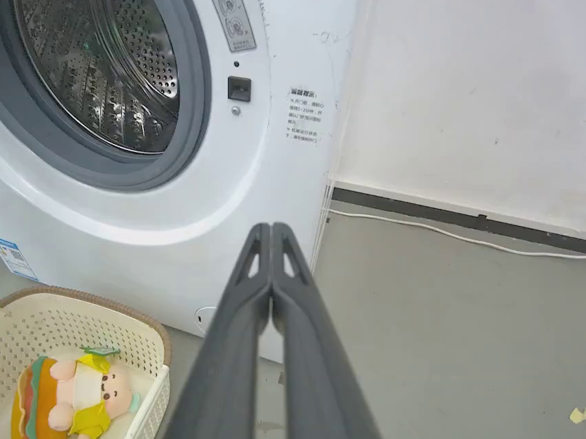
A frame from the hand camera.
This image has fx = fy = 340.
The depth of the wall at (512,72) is 72.3 cm.
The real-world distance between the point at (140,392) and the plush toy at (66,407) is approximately 11.7 cm.
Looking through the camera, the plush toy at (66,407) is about 43.4 cm away.
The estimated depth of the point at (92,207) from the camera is 49.2 cm.
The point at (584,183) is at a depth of 81.5 cm.
